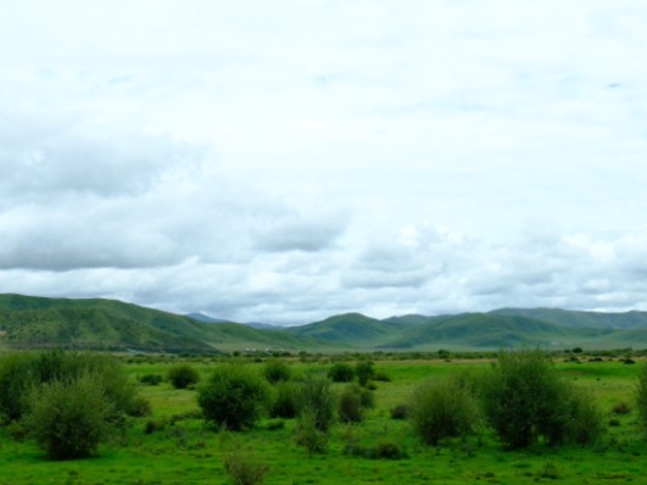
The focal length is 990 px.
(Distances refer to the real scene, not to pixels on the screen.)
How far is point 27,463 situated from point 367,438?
14047 mm

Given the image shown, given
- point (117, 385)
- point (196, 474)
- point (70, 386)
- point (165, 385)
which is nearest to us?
point (196, 474)

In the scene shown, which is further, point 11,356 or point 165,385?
point 165,385

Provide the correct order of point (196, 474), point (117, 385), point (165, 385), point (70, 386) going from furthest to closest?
point (165, 385)
point (117, 385)
point (70, 386)
point (196, 474)

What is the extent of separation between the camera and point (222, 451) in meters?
37.6

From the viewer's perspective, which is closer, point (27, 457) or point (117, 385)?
point (27, 457)

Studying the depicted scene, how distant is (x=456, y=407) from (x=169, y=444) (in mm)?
11769

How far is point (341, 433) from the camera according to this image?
42383 millimetres

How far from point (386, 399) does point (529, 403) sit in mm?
22840

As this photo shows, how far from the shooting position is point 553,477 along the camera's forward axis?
3109 cm

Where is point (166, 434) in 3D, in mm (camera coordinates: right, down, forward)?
(-7046, 8576, 44403)

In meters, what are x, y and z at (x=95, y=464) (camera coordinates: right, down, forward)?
(-7.92, 7.72, 34.38)

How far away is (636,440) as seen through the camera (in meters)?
41.2

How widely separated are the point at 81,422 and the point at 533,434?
17.5 m

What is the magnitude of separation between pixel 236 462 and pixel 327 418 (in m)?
17.5

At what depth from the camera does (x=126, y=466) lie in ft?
111

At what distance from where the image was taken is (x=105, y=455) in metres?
37.4

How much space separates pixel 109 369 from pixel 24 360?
5.25m

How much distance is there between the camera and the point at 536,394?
39468 mm

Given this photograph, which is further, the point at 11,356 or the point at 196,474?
the point at 11,356

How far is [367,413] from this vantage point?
52950 mm

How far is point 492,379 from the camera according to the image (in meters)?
40.7

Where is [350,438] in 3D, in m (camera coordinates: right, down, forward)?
(1.03, 7.79, 40.07)
